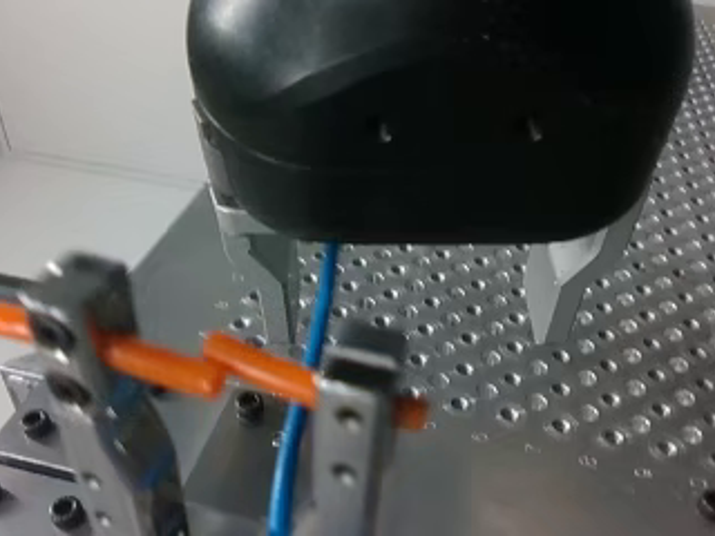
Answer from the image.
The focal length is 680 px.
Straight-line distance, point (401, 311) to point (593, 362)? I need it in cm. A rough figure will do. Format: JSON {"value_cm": 9}
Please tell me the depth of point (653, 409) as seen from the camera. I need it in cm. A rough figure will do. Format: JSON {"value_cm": 28}
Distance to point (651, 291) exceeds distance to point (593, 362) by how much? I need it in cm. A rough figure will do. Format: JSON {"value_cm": 4}
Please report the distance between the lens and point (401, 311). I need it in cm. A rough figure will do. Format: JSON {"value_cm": 32}
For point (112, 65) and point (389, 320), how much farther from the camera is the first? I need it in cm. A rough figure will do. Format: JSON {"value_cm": 119}
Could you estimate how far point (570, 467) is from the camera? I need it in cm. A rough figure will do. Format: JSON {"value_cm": 25}
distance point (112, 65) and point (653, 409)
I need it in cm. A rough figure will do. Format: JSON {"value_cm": 147}
